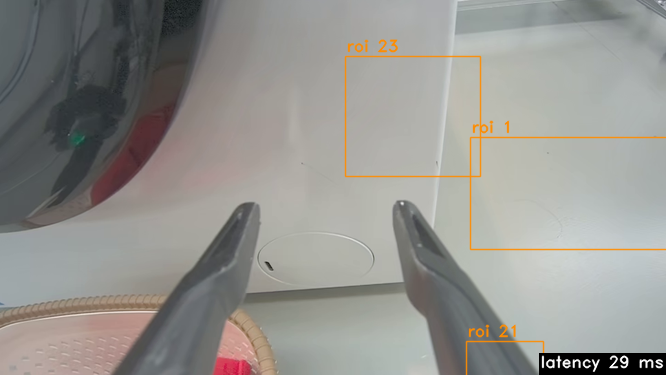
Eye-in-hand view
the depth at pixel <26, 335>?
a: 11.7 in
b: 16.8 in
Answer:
a
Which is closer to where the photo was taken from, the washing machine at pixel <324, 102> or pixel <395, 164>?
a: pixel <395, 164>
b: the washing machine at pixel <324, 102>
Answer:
b
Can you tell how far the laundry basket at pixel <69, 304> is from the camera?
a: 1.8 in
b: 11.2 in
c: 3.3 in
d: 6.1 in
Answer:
b
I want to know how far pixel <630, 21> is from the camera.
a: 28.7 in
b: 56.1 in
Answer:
a
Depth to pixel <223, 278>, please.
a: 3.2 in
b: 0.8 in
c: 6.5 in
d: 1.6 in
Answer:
a
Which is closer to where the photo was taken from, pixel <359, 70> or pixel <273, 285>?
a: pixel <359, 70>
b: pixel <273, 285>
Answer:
a
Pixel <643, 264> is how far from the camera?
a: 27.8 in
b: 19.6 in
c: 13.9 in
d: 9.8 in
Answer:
c
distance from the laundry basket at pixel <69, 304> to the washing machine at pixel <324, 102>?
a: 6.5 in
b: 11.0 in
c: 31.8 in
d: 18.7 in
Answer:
b
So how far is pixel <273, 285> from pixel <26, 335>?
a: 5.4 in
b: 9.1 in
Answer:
b
